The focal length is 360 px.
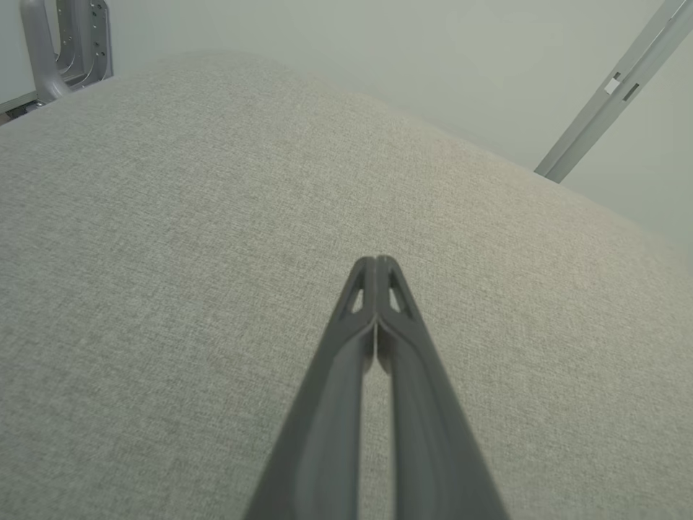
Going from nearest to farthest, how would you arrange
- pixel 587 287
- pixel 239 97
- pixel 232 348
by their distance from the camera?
pixel 232 348, pixel 587 287, pixel 239 97

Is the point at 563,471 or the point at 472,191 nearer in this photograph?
the point at 563,471

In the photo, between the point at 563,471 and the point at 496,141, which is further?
the point at 496,141

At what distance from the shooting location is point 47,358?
0.469ft

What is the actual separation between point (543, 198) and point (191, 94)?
1.204 feet

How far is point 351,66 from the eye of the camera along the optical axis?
26.51 inches

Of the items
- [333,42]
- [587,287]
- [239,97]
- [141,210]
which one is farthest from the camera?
[333,42]

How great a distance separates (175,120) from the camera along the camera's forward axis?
26.5cm

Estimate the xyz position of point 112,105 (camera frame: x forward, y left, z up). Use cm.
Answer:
(26.4, 17.5, 11.6)

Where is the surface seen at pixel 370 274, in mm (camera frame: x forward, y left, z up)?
(94, -7, -4)

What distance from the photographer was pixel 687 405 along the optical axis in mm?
227

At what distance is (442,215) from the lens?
27.8 centimetres

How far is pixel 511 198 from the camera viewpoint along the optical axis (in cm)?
34.4

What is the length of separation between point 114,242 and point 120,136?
100 mm

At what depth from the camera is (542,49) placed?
1.928ft

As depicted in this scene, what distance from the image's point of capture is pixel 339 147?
11.95 inches

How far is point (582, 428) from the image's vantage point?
0.19 metres

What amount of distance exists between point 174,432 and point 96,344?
50 mm

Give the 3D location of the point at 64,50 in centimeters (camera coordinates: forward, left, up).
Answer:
(70.1, 57.4, 42.5)

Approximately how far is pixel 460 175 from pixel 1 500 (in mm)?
362

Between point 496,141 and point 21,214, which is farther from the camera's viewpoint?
point 496,141

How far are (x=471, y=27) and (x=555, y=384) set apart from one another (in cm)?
62.7

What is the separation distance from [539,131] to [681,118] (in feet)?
0.86
